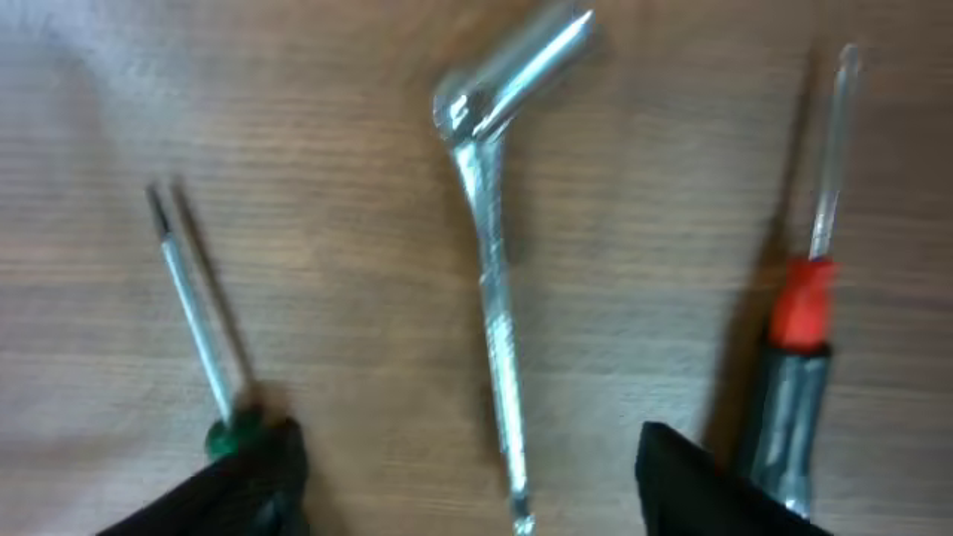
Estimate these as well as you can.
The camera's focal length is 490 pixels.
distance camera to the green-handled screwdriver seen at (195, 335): 127 millimetres
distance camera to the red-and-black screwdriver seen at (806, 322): 126 millimetres
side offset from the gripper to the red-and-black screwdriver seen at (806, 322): Right by 87 millimetres
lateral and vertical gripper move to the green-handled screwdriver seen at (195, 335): Left by 73 millimetres and up by 2 millimetres
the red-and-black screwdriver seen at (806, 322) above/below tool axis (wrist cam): Up by 6 millimetres
